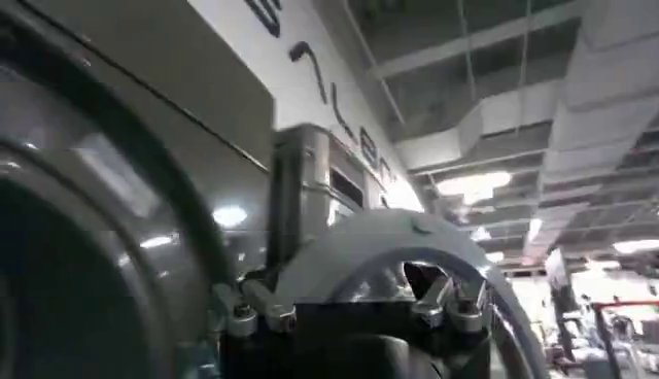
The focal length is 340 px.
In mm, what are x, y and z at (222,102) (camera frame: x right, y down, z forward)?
(-135, -115, 426)

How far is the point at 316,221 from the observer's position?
60.9 cm

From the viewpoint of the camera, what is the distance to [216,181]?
39.4 centimetres

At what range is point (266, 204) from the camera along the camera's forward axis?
1.560 feet

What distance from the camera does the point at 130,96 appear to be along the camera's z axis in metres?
0.308

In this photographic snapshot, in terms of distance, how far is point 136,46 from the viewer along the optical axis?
32.2 cm

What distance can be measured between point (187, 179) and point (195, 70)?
13.2cm

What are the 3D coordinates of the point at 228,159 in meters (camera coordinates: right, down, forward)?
(-0.126, -0.043, 0.419)

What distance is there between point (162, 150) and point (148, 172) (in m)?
0.024

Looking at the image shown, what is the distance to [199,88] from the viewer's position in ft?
1.279

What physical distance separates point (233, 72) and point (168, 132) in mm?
153

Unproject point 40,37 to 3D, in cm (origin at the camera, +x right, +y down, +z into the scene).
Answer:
(-21.1, -11.4, 24.7)

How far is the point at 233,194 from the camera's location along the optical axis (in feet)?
1.368

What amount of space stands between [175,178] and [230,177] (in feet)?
0.276

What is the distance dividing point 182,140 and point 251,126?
5.23 inches

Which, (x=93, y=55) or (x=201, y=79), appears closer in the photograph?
(x=93, y=55)

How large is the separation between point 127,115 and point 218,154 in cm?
11.5

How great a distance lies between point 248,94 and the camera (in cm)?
47.9

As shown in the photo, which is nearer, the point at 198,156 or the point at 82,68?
the point at 82,68

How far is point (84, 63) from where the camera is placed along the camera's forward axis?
0.274 meters
